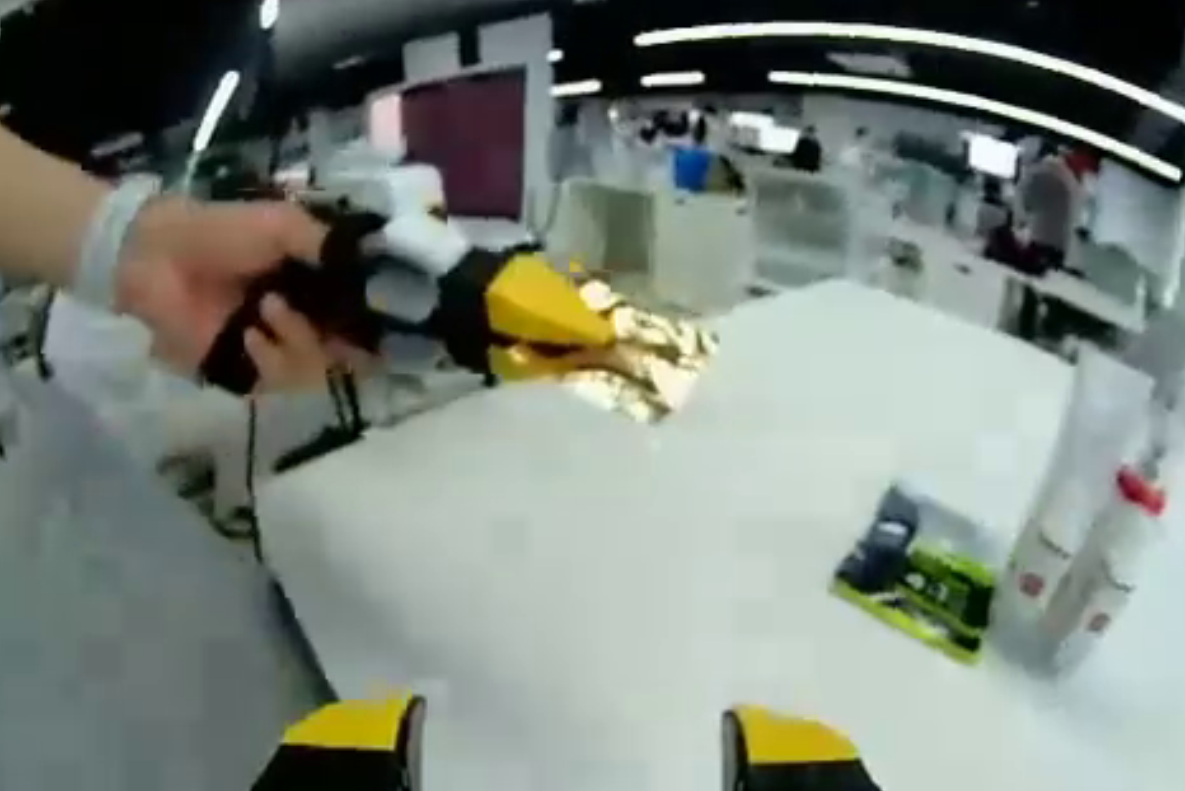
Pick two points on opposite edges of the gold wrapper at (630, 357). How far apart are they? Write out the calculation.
Actual size ≈ 4.1 cm
Edges: (609, 407), (650, 312)
Size in the image = sqrt((650 - 609)^2 + (407 - 312)^2) = 103 px
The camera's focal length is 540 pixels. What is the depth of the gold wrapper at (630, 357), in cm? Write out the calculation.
Depth = focal length * actual size / size in the image = 540 * 4.1 / 103 = 21.5 cm
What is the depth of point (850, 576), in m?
0.319
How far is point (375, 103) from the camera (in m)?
0.679
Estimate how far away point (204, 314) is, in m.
0.208
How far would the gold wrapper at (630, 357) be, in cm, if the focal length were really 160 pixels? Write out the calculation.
Depth = focal length * actual size / size in the image = 160 * 4.1 / 103 = 6.4 cm
